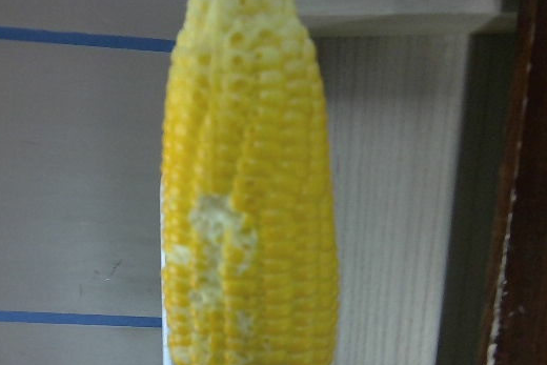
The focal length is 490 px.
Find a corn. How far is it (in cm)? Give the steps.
Position in the image: (249, 270)
Endpoints: (162, 243), (333, 239)
Span in the image = sqrt((333 - 162)**2 + (243 - 239)**2) = 171 px
True span ~ 4.3 cm
Distance = focal length * true span / span in the image = 490 * 4.3 / 171 = 12.3 cm
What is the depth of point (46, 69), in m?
0.402
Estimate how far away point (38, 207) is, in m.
0.422
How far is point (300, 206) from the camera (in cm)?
11.3
